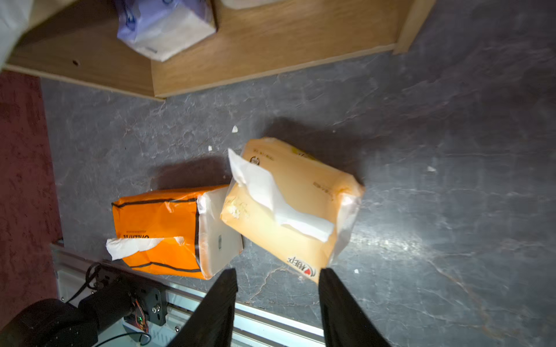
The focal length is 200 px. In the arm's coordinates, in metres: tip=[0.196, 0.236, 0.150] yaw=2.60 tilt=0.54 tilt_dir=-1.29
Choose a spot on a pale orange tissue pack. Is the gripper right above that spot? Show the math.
Pale orange tissue pack: pixel (309, 201)
Spot straight below the gripper: (325, 204)
Offset right in the image ≈ -0.003 m
Offset up in the image ≈ 0.017 m
Image right, in the arm's axes = (cos(yaw), sin(yaw)) = (cos(2.60), sin(2.60)) = (-0.857, 0.516)
Image up, in the arm's axes = (-sin(yaw), cos(yaw)) = (-0.516, -0.857)
Move = offset right * image right + offset up * image up = -0.003 * (-0.857, 0.516) + 0.017 * (-0.516, -0.857) = (-0.006, -0.016) m
New position = tip + move = (0.196, 0.236) + (-0.006, -0.016) = (0.190, 0.220) m
Length of the move = sqrt((-0.006)^2 + (-0.016)^2) = 0.017 m
Lined up (within 0.02 m)? 0.017 < 0.02, so yes
